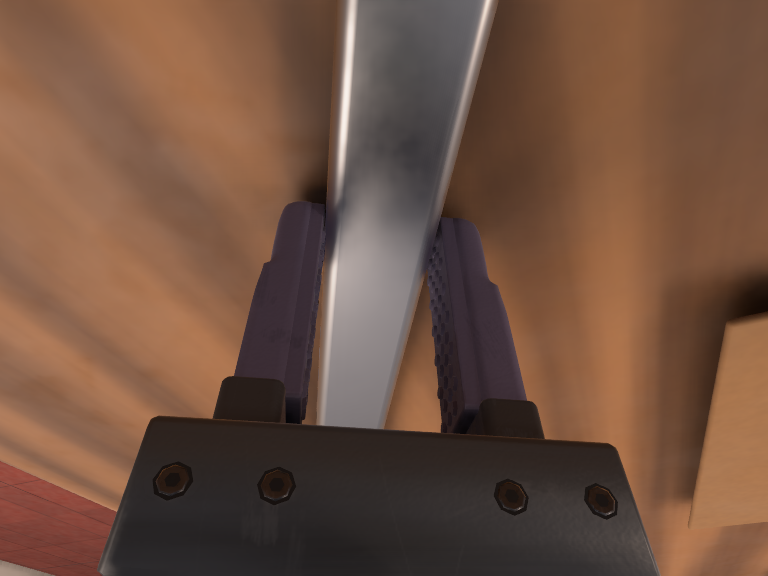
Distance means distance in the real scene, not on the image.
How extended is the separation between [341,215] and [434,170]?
2.4 cm

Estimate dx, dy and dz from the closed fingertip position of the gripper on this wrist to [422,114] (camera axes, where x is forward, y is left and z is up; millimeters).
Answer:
(-34, -9, 20)

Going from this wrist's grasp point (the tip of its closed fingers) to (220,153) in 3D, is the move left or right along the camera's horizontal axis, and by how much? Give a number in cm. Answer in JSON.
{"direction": "left", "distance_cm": 3.8}

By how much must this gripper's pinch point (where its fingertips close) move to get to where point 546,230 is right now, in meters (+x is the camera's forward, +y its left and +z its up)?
(0.005, -0.046, 0.002)

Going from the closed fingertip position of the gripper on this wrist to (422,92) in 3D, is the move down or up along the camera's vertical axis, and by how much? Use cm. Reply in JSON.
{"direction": "up", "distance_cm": 2.3}

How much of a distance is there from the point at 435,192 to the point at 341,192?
0.021 metres

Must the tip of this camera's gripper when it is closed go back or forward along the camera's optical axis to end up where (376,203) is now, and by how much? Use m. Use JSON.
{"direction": "back", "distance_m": 0.018}

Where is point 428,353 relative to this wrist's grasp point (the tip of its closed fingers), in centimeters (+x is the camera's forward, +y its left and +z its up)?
(4.7, -1.7, -3.8)

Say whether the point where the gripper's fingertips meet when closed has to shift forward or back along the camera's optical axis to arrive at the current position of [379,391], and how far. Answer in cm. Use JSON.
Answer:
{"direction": "forward", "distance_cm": 4.3}

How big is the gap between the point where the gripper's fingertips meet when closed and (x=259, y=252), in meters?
0.036

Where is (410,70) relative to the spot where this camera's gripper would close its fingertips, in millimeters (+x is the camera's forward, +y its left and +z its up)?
(-40, -6, 26)

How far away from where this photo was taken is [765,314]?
0.458 ft

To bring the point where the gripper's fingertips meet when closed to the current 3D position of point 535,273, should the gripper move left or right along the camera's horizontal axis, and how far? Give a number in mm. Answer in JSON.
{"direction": "right", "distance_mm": 47}

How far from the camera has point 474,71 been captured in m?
0.090

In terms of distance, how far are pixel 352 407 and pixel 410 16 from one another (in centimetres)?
13.4

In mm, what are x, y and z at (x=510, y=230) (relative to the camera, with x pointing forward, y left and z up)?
(134, -35, 16)

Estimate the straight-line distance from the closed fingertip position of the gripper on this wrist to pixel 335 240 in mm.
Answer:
14

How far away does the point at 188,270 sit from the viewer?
0.478 ft

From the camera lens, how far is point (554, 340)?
171 mm

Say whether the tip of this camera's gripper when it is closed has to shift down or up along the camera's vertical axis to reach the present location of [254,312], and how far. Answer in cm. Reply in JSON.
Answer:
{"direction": "down", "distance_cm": 1.9}
